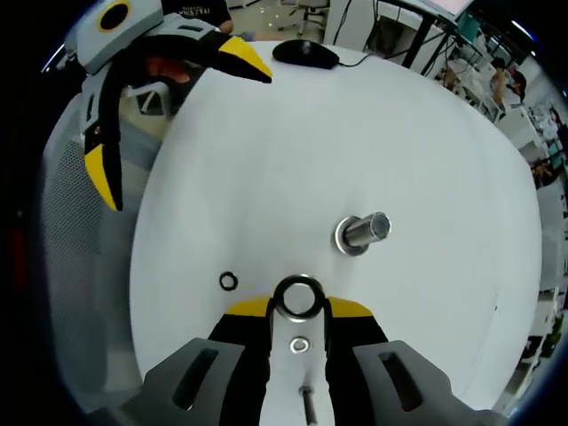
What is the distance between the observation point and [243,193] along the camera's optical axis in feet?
0.608

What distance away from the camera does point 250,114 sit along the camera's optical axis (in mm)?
208

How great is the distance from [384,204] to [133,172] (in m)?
0.324

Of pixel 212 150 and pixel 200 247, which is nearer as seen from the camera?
pixel 200 247

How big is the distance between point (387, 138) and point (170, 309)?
0.329 meters

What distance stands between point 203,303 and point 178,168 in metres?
0.156

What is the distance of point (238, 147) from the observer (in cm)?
19.7

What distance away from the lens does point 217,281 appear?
6.54 inches

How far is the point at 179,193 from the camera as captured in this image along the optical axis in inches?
7.25

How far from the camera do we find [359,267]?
0.172 meters

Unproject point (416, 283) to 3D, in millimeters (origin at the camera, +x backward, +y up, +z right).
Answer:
(-168, -75, 141)

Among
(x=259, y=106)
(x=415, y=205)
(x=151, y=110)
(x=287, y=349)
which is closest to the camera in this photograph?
(x=287, y=349)

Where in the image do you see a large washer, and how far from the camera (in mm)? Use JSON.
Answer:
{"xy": [297, 297], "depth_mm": 165}

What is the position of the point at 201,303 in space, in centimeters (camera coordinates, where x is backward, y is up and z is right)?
(-16.0, -8.7, -9.1)

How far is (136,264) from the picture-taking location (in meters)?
0.164

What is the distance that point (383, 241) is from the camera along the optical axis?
0.583 feet

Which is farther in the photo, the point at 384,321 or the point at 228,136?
the point at 228,136

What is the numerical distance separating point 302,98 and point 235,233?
192mm
